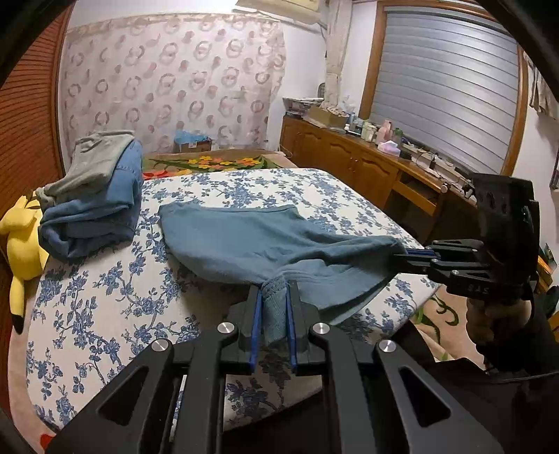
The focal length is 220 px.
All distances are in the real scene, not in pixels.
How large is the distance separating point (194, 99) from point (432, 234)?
215.8 cm

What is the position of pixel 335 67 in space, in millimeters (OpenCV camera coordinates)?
(653, -1780, 1716)

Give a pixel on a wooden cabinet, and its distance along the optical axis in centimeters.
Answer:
(367, 164), 144.1 centimeters

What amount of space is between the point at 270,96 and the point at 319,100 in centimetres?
52.9

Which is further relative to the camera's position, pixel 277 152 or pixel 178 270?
pixel 277 152

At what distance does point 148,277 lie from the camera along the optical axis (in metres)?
0.229

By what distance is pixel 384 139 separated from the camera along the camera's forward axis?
1.466 m

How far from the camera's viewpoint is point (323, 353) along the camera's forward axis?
68mm

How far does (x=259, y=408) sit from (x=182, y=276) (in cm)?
17.2

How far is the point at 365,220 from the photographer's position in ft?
1.401

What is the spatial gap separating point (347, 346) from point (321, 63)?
2.821 m

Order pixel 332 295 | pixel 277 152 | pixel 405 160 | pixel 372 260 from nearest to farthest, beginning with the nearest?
pixel 332 295, pixel 372 260, pixel 405 160, pixel 277 152

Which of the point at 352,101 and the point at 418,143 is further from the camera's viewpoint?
the point at 352,101

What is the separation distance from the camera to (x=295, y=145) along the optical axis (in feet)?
7.097

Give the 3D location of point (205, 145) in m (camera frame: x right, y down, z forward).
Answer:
(-0.641, -0.844, 1.838)

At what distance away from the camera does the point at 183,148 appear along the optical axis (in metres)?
1.745

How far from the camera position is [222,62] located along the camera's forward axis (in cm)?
154.9

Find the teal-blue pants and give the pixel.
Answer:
[252,241]

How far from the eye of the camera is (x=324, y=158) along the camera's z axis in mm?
1834

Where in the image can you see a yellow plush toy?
[21,244]
